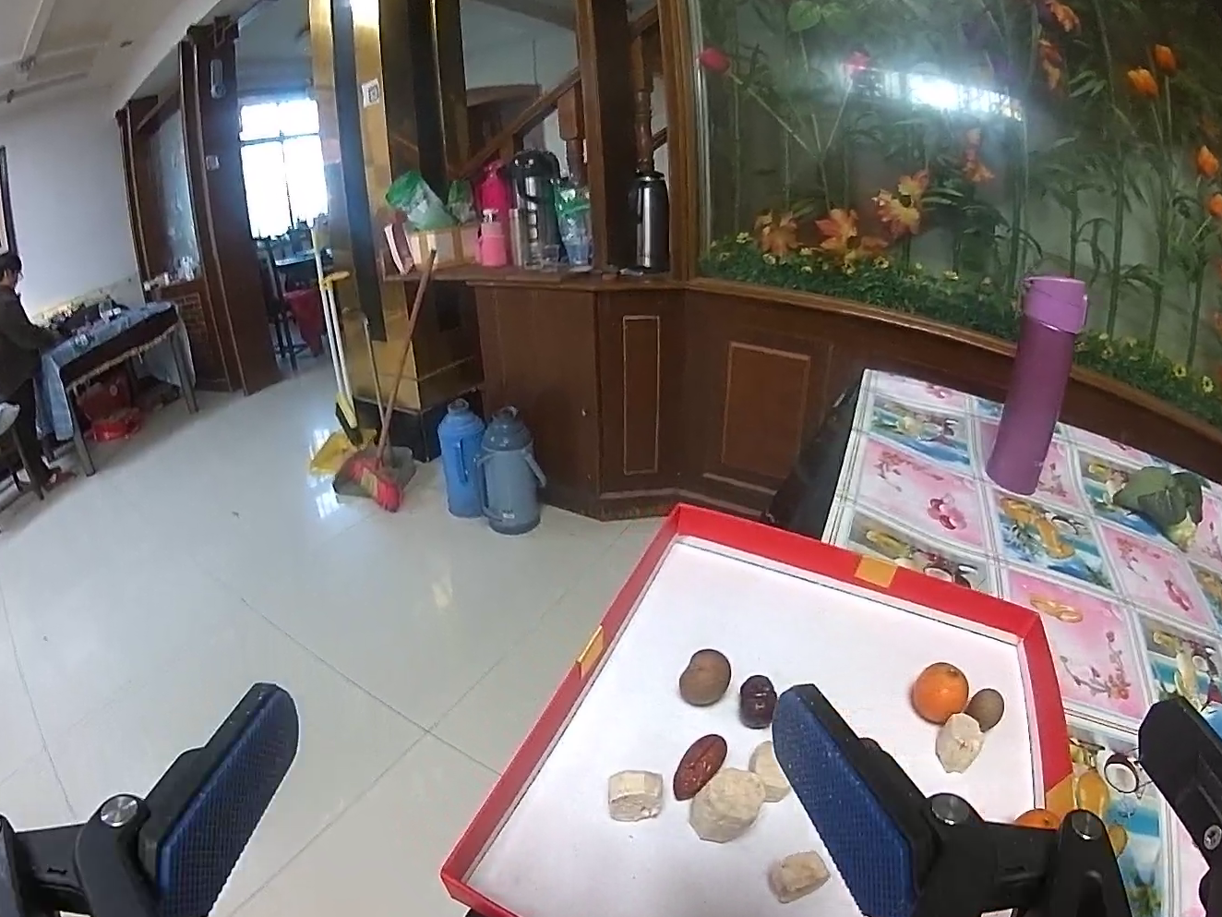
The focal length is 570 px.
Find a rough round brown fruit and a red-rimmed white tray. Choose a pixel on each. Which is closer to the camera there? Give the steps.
Rough round brown fruit: pixel (708, 673), depth ≈ 24.8 cm
Red-rimmed white tray: pixel (672, 911), depth ≈ 17.3 cm
Comparison: 17.3 < 24.8
Answer: red-rimmed white tray
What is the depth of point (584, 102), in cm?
126.0
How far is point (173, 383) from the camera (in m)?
3.278
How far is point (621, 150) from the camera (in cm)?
136.6
